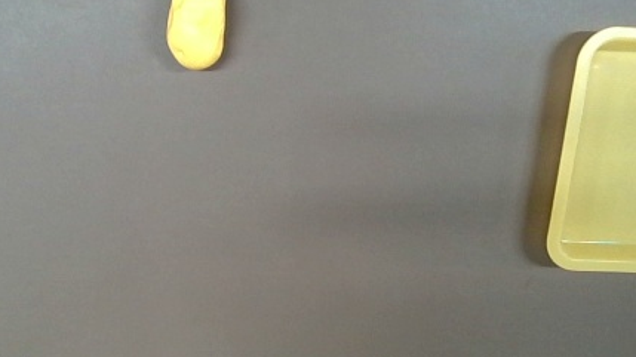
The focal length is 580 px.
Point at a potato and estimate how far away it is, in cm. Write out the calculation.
Location: (200, 19)
Endpoints: (168, 20), (226, 22)
Size in the image = √((226 − 168)² + (22 − 20)²) = 58 px
Actual size ≈ 5.6 cm
Distance from the camera = focal length × actual size ÷ size in the image = 580 × 5.6 ÷ 58 = 56.0 cm
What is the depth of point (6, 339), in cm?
68.8
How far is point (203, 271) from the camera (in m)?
0.665
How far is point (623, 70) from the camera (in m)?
0.608
